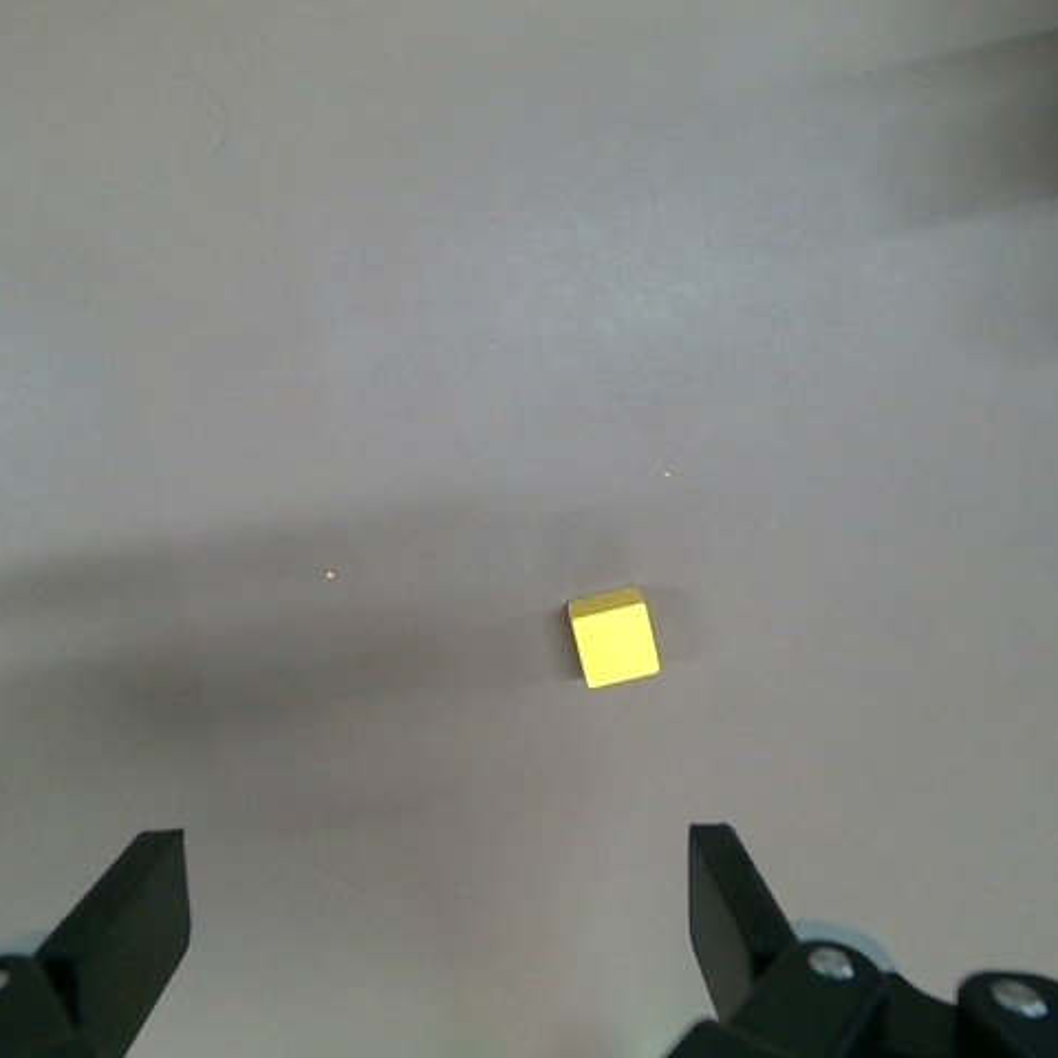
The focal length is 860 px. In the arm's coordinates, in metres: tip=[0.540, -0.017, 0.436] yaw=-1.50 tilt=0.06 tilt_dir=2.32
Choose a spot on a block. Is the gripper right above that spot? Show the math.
Block: pixel (611, 638)
Spot straight below the gripper: (503, 521)
Offset right in the picture ≈ 0.071 m
Offset up in the picture ≈ -0.071 m
Picture right, in the arm's axes = (cos(yaw), sin(yaw)) = (cos(-1.50), sin(-1.50)) = (0.071, -0.997)
Picture up, in the arm's axes = (-sin(yaw), cos(yaw)) = (0.997, 0.071)
Move = offset right × picture right + offset up × picture up = 0.071 × (0.071, -0.997) + (-0.071) × (0.997, 0.071) = (-0.066, -0.076) m
Target = tip + move = (0.540, -0.017) + (-0.066, -0.076) = (0.474, -0.093) m
Distance to move = √((-0.066)² + (-0.076)²) = 0.101 m
Lined up (within 0.02 m)? 0.101 ≥ 0.02, so no
